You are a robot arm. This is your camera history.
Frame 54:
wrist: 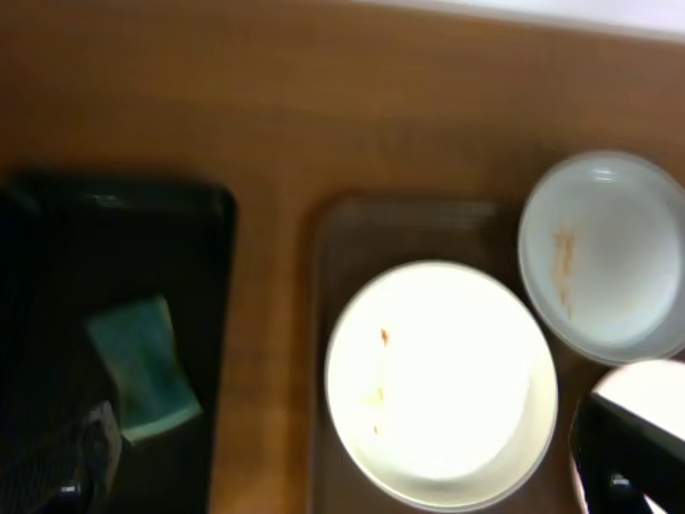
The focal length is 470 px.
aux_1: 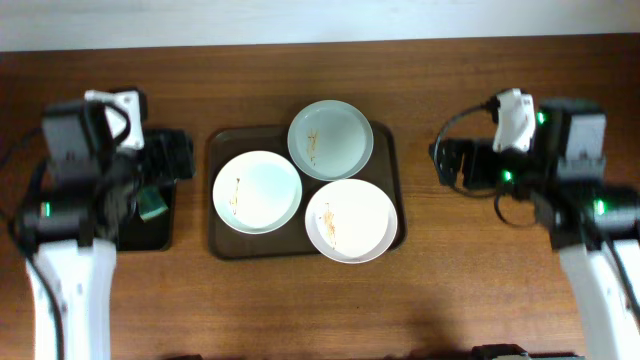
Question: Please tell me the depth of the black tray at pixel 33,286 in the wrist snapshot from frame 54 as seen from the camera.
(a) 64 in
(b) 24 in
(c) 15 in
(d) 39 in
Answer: (c)

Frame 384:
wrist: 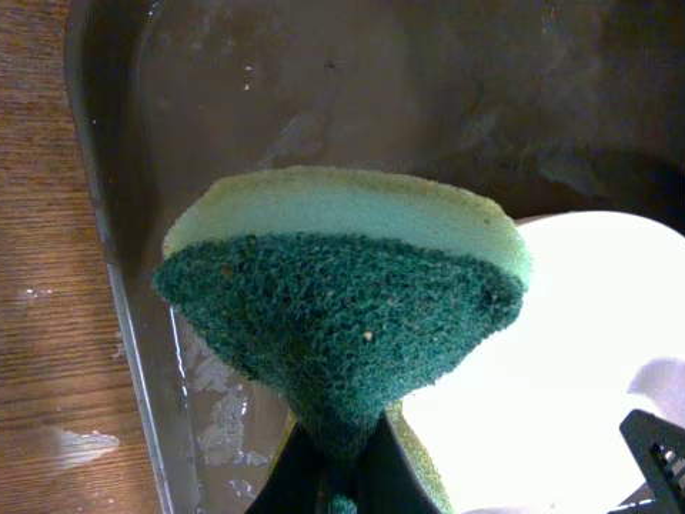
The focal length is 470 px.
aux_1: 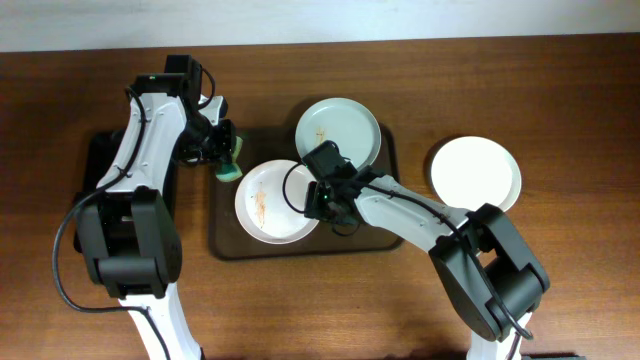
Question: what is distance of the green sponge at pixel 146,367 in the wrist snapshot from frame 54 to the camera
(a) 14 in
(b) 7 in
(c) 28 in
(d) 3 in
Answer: (a)

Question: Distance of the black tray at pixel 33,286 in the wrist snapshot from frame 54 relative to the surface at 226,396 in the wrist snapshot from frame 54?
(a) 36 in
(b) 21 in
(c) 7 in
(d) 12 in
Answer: (c)

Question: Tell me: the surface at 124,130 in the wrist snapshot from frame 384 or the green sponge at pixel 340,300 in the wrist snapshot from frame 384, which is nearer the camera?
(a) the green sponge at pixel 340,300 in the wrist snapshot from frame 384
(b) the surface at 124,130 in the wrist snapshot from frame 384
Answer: (a)

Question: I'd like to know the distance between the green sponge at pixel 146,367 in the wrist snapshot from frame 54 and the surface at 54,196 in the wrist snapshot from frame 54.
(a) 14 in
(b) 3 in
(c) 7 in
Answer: (c)

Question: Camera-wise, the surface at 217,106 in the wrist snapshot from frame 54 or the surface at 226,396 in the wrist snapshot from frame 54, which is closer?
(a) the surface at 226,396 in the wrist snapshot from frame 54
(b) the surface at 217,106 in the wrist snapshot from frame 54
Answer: (a)

